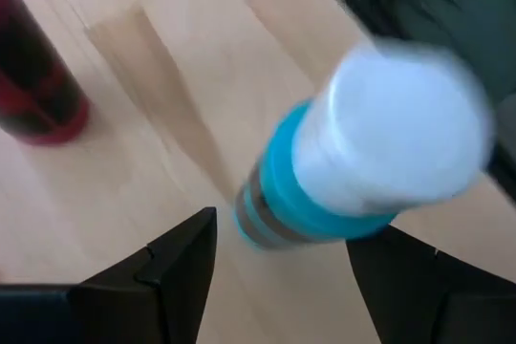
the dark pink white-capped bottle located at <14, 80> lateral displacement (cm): 8 to the left
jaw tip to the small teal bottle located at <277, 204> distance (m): 0.04
